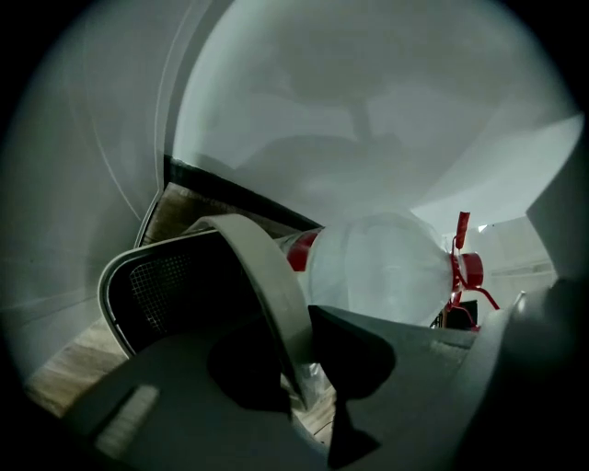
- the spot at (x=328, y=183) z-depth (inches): 11.5
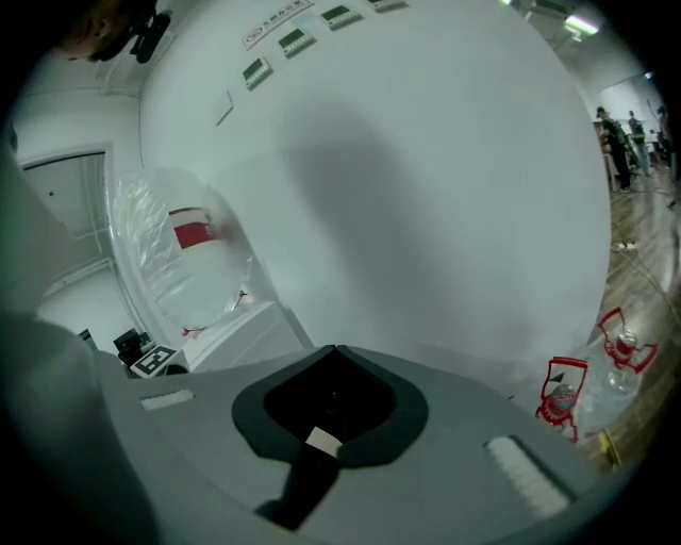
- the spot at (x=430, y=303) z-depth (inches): 12.6
